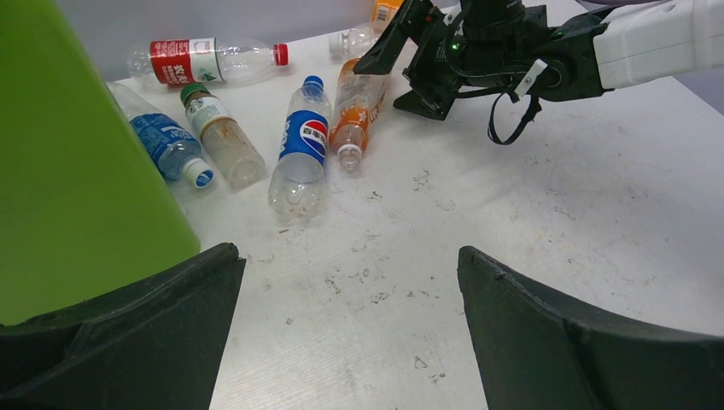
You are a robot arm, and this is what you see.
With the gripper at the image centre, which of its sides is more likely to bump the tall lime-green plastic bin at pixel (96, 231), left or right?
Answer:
Left.
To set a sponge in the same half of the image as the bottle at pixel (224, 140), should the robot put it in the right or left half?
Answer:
Left.
